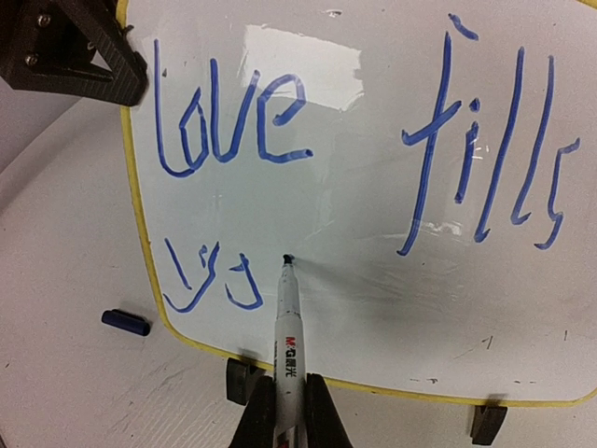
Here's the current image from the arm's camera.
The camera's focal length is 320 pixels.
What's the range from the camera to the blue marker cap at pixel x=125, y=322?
21.8cm.

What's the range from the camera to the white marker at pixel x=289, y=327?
10.6cm.

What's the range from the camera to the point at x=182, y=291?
17.3cm.

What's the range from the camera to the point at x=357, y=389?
17.2cm.

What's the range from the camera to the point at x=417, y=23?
8.6cm.

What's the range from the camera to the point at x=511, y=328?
12.6cm.

